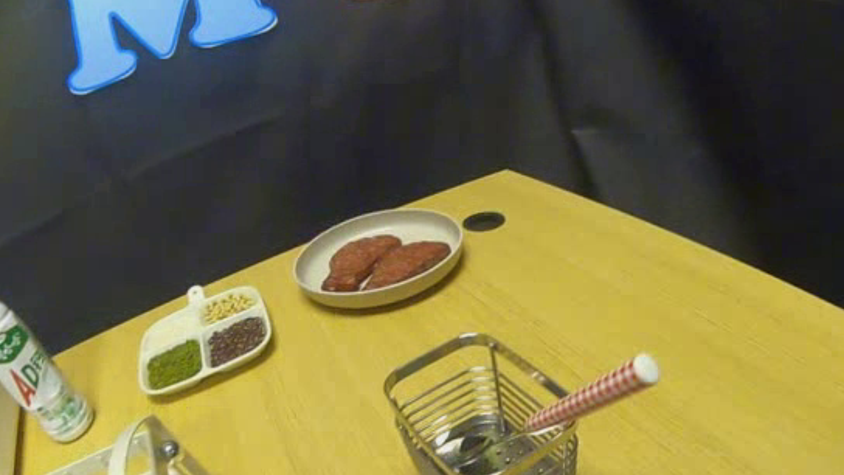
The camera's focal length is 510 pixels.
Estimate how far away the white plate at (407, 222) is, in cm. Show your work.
True size: about 18.4 cm
Edges: (295, 276), (462, 242)
Apparent size = sqrt((462 - 295)^2 + (276 - 242)^2) = 170 px
Distance from the camera = focal length * true size / apparent size = 510 * 18.4 / 170 = 55.2 cm
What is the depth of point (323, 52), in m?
0.713
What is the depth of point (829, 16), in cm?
46.0
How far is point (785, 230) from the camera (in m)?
0.753
